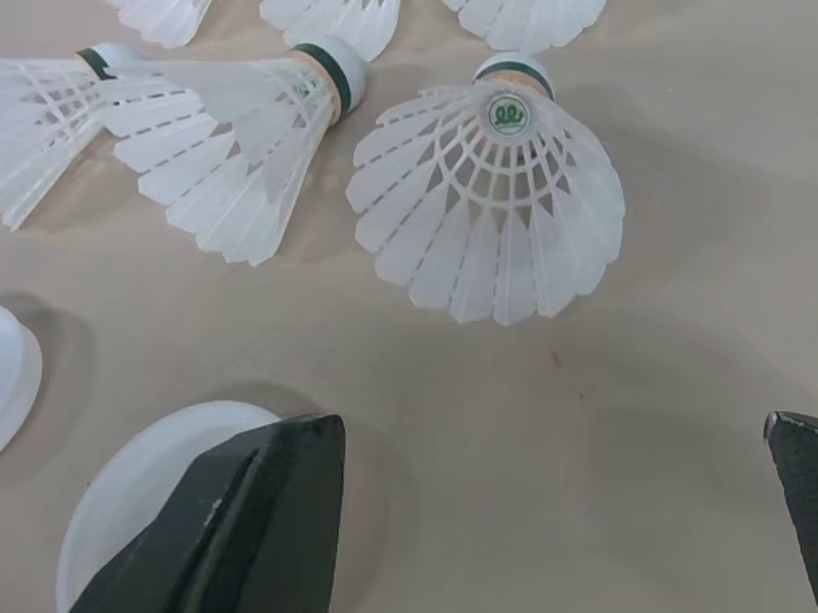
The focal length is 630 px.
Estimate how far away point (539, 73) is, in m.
0.198
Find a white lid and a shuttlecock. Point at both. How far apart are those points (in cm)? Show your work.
White lid: pixel (136, 481), depth ≈ 15.9 cm
Shuttlecock: pixel (488, 195), depth ≈ 18.2 cm
Offset across the image ≈ 11.9 cm
Depth offset = 18.2 - 15.9 = 2.3 cm
Total distance = √(offset across the image² + depth offset²) = √(11.9² + 2.3²) = 12.1 cm
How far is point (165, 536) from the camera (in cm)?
6.1
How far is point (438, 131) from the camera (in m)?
0.187
